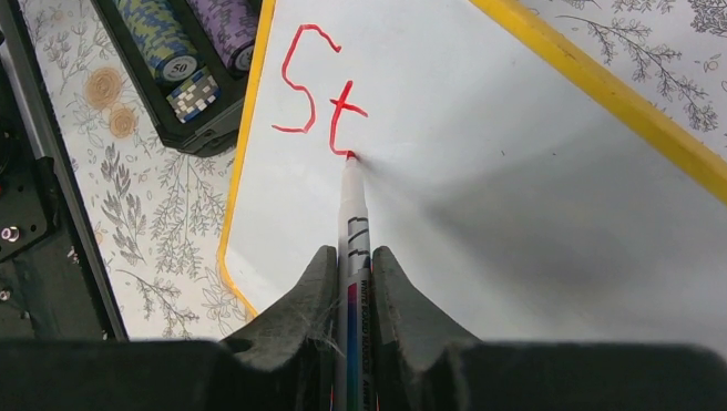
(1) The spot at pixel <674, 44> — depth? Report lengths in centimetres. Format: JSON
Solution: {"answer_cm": 33.1}
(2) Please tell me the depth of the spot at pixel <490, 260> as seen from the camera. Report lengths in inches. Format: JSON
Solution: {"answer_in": 6.5}
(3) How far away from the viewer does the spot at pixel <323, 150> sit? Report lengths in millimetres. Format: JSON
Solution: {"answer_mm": 200}
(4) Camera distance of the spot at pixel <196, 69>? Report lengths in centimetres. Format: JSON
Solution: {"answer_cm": 34.6}
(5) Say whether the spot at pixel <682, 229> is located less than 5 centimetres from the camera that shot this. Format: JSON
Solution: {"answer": false}
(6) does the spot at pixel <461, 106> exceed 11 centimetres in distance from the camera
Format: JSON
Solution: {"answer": true}
